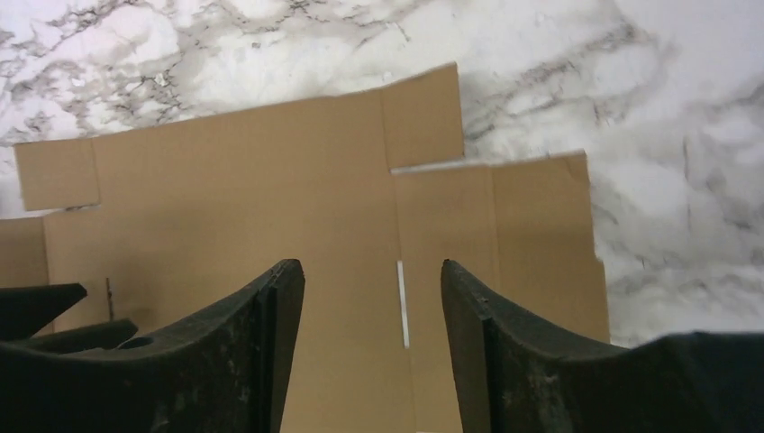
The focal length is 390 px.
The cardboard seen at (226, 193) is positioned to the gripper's left.
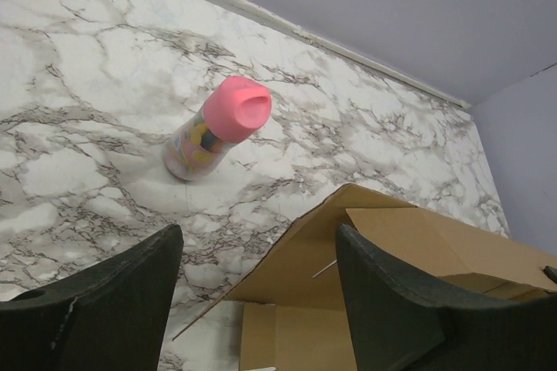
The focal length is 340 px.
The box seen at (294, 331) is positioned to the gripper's right.
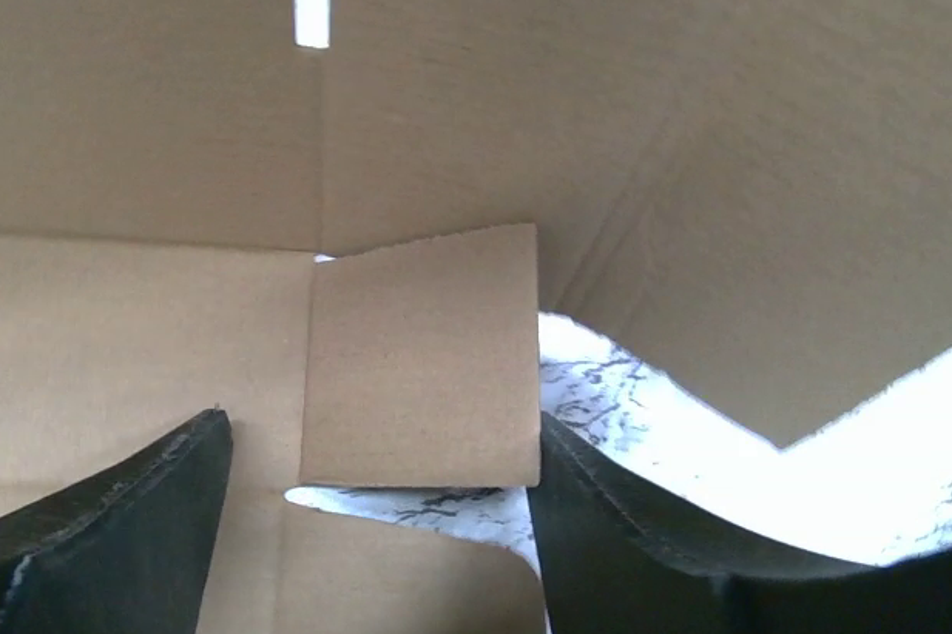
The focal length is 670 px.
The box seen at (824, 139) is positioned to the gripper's right.
